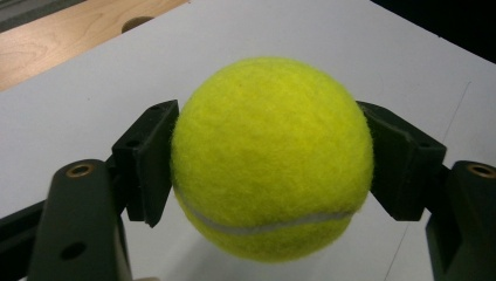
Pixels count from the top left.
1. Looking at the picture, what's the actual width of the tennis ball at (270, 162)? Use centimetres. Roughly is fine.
That'd be about 7 cm.
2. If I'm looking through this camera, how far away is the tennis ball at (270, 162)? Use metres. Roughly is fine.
Roughly 0.07 m from the viewpoint.
